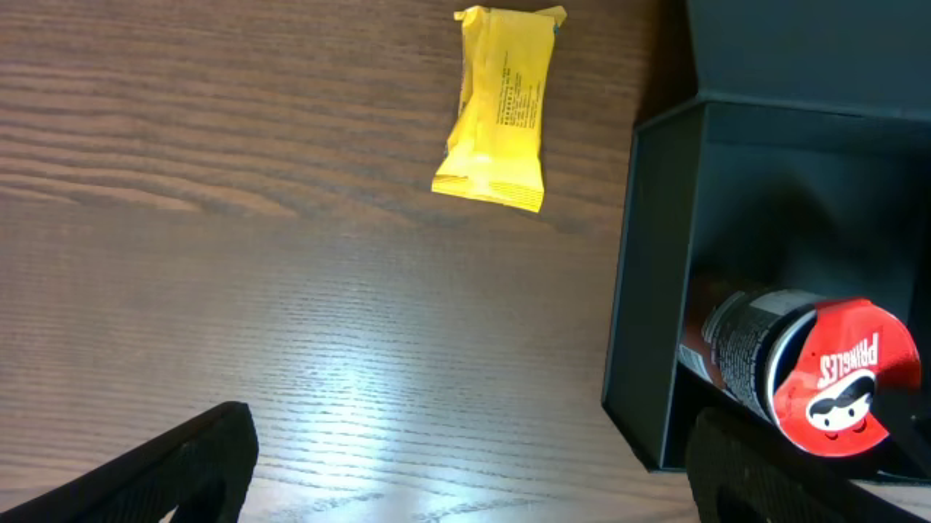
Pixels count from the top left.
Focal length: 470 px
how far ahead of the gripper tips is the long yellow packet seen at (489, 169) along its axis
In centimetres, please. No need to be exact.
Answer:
Around 20 centimetres forward.
